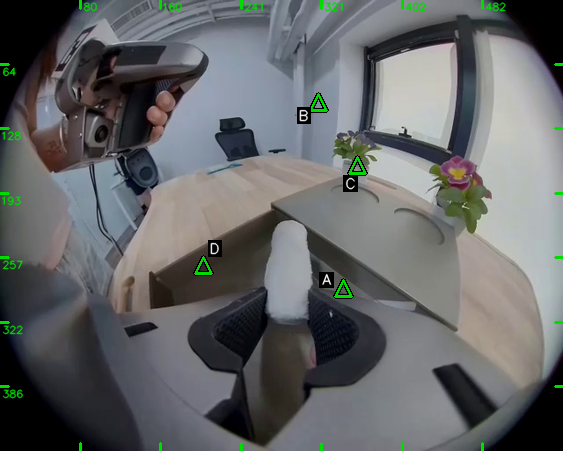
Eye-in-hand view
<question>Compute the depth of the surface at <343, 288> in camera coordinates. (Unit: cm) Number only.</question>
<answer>12.7</answer>
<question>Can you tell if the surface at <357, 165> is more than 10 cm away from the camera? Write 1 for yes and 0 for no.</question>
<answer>1</answer>
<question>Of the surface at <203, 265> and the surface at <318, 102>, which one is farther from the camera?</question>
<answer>surface at <318, 102></answer>
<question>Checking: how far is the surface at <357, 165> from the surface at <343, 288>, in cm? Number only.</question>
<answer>26.2</answer>
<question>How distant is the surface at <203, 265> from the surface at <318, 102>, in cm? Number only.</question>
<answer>184.2</answer>
